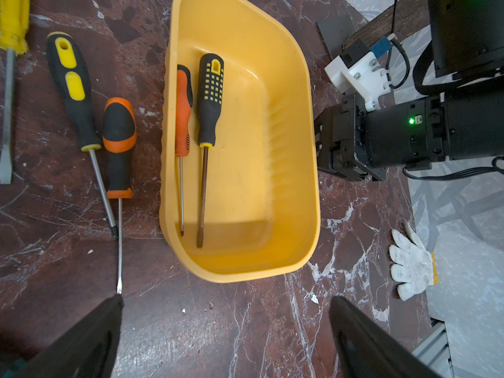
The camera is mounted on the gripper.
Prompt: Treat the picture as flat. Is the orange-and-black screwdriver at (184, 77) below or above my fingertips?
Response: above

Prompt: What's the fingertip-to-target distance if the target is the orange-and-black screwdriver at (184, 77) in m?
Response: 0.190 m

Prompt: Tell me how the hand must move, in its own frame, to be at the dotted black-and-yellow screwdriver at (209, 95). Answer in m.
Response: 0.014 m to the left / 0.069 m up / 0.171 m forward

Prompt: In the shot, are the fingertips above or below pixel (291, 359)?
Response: above

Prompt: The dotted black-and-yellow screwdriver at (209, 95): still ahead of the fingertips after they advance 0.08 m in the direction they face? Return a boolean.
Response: true

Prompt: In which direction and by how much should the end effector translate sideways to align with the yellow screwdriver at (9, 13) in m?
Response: 0.153 m to the left

